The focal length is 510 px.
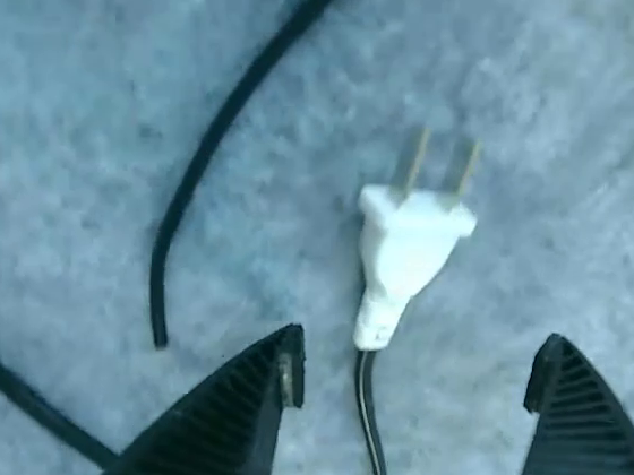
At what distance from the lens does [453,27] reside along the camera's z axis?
0.344ft

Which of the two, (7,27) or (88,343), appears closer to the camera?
(7,27)

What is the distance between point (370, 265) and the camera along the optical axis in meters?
0.118

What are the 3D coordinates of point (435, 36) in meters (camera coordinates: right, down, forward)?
(0.024, -0.041, 0.105)

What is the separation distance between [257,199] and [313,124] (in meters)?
0.021

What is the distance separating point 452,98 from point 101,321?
100 mm

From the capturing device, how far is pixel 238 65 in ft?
0.356

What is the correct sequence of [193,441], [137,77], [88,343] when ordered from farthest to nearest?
1. [88,343]
2. [137,77]
3. [193,441]

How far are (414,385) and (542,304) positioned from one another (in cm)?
3.9

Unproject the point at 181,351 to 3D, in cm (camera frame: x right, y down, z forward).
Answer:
(-3.5, 2.9, 13.3)

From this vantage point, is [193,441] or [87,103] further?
[87,103]

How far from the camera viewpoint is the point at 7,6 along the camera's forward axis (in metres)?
0.106

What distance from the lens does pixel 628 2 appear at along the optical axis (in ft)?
0.335

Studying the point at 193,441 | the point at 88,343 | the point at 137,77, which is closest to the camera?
the point at 193,441

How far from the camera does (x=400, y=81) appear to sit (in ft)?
0.357

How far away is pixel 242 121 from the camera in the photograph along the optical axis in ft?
0.370

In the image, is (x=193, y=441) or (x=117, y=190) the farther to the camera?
(x=117, y=190)

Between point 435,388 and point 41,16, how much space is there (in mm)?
125

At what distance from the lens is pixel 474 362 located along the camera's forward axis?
0.132m

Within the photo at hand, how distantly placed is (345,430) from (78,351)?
7.3 centimetres

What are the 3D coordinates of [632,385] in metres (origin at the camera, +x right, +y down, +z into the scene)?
(0.085, 0.040, 0.133)

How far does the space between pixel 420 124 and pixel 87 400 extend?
112 millimetres

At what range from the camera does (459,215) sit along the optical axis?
11.7 centimetres
